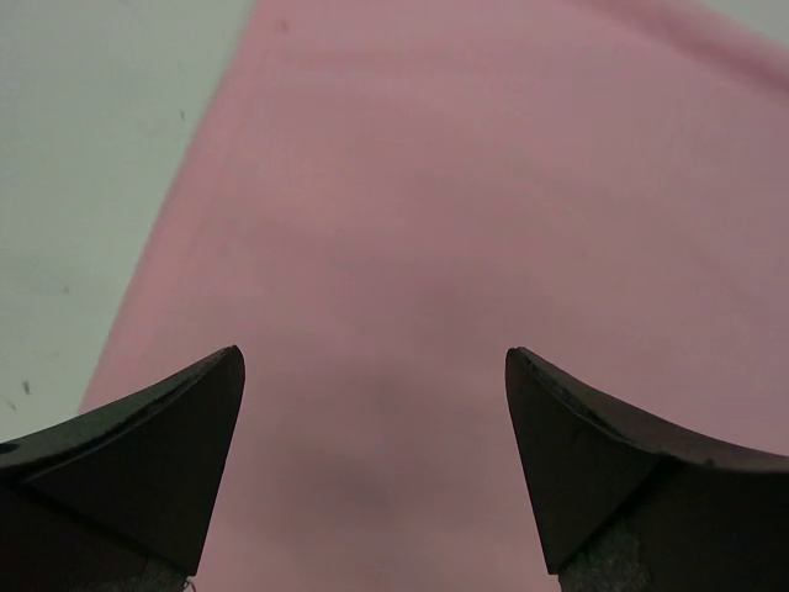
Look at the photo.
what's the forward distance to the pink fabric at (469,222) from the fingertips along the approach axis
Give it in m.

About 0.131 meters.

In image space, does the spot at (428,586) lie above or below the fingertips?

Below.

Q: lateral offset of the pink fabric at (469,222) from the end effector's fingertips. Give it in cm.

Right: 4.7 centimeters.

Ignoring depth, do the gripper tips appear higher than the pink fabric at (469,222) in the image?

No.

